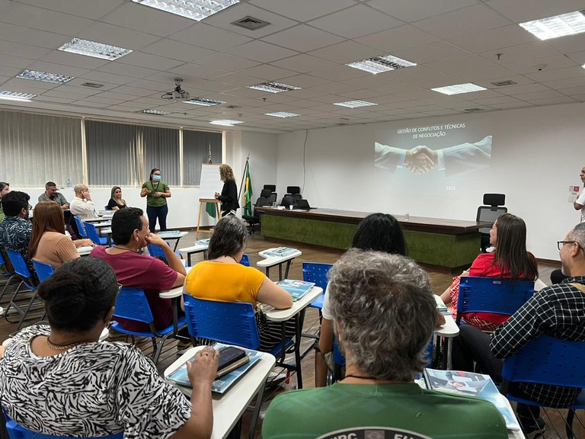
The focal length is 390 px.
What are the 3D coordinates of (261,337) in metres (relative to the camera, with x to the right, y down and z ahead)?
(-0.18, 0.70, 2.32)

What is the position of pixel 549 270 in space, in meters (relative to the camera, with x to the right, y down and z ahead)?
(4.51, 0.89, 6.80)

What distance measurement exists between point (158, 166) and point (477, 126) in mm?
7930

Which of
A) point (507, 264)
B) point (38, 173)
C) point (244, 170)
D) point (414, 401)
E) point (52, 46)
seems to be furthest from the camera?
point (244, 170)

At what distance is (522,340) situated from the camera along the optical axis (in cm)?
161

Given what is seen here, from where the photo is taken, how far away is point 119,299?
2428mm

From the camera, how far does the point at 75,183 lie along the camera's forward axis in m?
9.23

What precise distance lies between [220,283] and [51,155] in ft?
28.4

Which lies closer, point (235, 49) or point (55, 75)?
point (235, 49)

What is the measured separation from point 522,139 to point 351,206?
169 inches

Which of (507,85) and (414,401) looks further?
(507,85)

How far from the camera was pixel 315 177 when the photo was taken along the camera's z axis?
11266 millimetres

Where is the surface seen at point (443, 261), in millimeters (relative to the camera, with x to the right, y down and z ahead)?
(2507, 701, 6426)

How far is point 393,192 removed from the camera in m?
9.58

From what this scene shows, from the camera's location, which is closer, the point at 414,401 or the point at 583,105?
the point at 414,401

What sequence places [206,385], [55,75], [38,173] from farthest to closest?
1. [38,173]
2. [55,75]
3. [206,385]

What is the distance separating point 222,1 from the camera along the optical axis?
10.6 ft

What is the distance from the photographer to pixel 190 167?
440 inches

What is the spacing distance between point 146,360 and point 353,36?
12.2 feet

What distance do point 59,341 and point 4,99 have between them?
8258 mm

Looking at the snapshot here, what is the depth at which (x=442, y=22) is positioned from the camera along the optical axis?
3.50 m

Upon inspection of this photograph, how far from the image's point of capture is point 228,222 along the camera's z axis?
240cm

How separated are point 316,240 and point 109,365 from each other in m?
7.40
